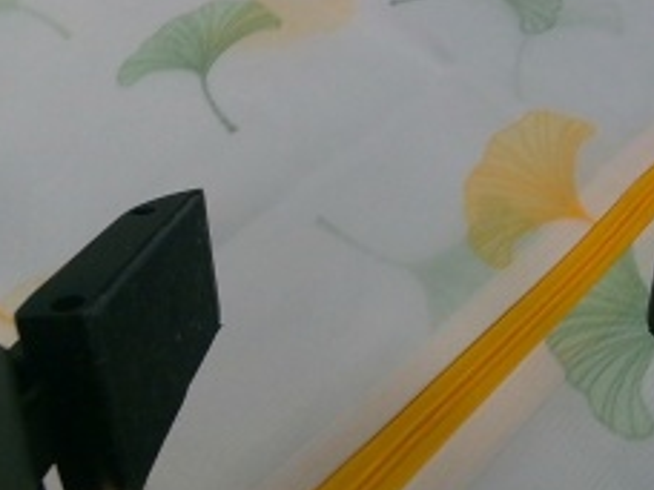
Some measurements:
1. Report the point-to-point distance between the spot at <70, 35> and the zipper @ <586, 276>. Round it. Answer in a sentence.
The direct distance between the spot at <70, 35> and the zipper @ <586, 276> works out to 19 centimetres.
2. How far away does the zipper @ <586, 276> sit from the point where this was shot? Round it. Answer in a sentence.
The z-distance from the camera to the zipper @ <586, 276> is 15 centimetres.
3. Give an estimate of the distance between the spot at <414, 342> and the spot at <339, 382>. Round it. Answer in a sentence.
As the crow flies, the spot at <414, 342> to the spot at <339, 382> is 2 centimetres.
